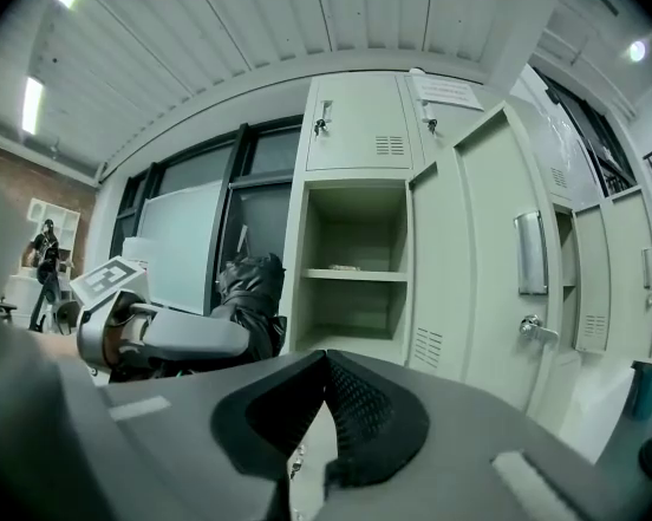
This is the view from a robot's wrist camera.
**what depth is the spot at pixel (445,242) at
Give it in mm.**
Approximately 254 millimeters.

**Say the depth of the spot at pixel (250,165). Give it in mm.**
1515 millimeters from the camera.

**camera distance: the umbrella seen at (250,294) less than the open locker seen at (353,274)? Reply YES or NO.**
YES.

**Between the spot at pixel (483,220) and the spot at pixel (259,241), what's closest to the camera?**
The spot at pixel (483,220), by the look of it.

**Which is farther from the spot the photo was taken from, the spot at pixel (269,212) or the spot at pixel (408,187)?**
The spot at pixel (269,212) is the farther one.

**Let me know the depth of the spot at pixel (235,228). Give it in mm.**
That's 1362 millimeters.

